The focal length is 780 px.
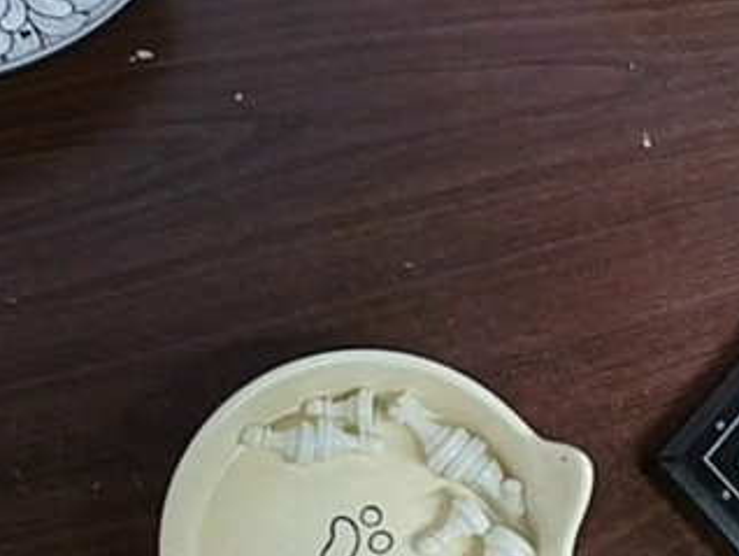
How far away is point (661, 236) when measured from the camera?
0.34 m

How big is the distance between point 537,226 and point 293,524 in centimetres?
16.6

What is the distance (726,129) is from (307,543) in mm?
298

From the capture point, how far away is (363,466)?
0.27 metres

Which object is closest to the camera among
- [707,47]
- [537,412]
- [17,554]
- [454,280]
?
[17,554]

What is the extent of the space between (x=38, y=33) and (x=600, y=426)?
31.4 centimetres

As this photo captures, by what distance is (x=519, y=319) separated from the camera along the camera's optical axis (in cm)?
31.4

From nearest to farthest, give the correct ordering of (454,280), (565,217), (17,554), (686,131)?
1. (17,554)
2. (454,280)
3. (565,217)
4. (686,131)

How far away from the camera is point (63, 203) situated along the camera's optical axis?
315mm

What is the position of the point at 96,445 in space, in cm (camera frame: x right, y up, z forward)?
(-9.8, -6.2, 26.8)

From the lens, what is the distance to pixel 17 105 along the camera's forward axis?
0.34 m

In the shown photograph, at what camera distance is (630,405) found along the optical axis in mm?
300

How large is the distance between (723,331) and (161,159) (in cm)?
25.9

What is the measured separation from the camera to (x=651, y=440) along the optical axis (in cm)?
29.4

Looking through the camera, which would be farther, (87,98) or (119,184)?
(87,98)

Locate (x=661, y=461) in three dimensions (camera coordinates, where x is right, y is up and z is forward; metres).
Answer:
(0.109, -0.070, 0.276)

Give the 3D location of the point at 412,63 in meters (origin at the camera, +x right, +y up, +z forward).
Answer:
(0.022, 0.105, 0.377)

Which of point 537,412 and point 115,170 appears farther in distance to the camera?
point 115,170

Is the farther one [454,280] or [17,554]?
[454,280]

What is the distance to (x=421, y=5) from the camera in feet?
1.31

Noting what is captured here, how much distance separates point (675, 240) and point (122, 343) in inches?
9.62

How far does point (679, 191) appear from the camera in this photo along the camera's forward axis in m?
0.36
